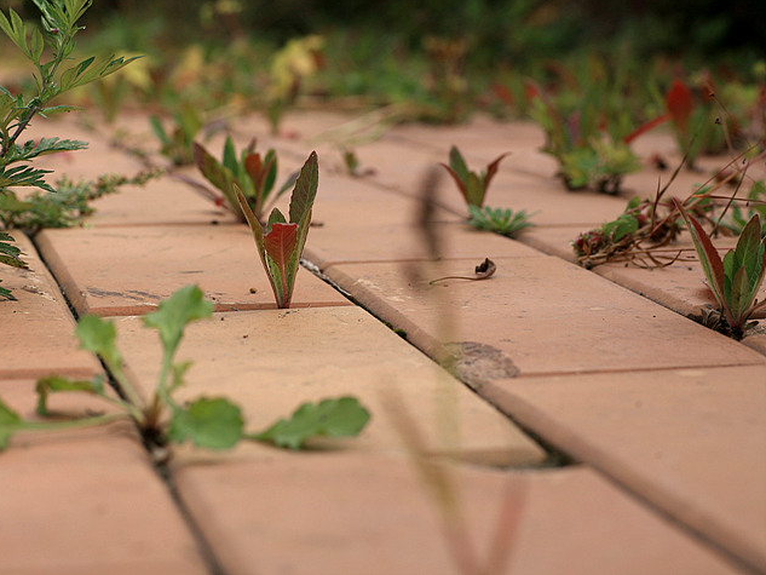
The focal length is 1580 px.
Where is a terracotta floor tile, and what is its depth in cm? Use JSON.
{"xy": [327, 369], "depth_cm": 51.9}
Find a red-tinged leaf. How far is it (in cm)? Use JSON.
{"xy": [706, 256], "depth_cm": 56.5}
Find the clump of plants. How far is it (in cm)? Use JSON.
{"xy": [149, 417], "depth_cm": 45.8}
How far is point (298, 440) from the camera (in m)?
0.45
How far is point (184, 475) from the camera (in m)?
0.44
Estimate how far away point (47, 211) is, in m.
0.76
